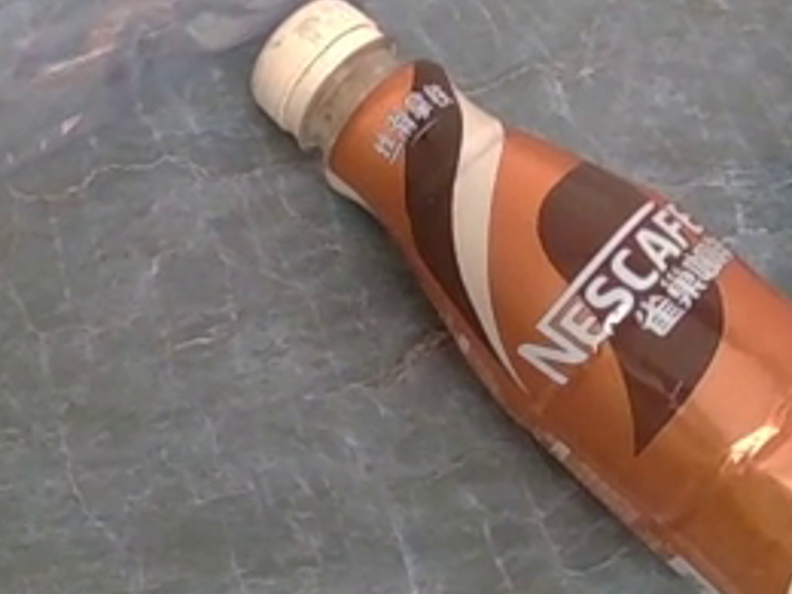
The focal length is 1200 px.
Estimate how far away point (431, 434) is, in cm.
26.9
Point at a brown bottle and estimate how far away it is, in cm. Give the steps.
Pixel: (702, 406)
Edge pixels: (489, 389), (653, 192)
Span in the image = √((653 - 489)² + (389 - 192)²) = 256 px
Physical span ≈ 5.3 cm
Distance from the camera = focal length · physical span / span in the image = 1200 · 5.3 / 256 = 24.8 cm
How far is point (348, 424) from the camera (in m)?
0.26
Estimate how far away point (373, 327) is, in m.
0.28
